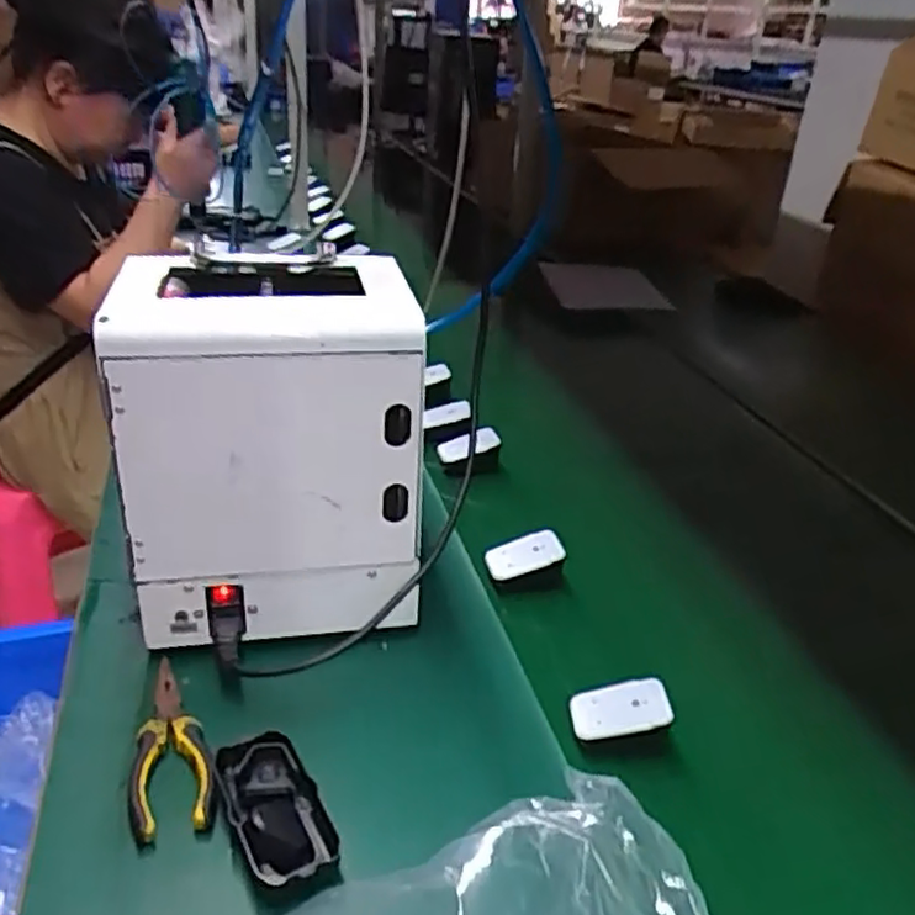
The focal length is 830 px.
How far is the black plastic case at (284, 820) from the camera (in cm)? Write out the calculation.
Opposite edges: (243, 741), (303, 881)
Physical span parallel to the image plane ≈ 9.5 cm
Span in the image = sqrt((303 - 243)^2 + (881 - 741)^2) = 152 px
Distance = focal length * physical span / span in the image = 830 * 9.5 / 152 = 51.9 cm
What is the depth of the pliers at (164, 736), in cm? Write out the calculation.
Opposite edges: (165, 657), (140, 849)
Physical span parallel to the image plane ≈ 13.2 cm
Span in the image = sqrt((165 - 140)^2 + (849 - 657)^2) = 194 px
Distance = focal length * physical span / span in the image = 830 * 13.2 / 194 = 56.5 cm
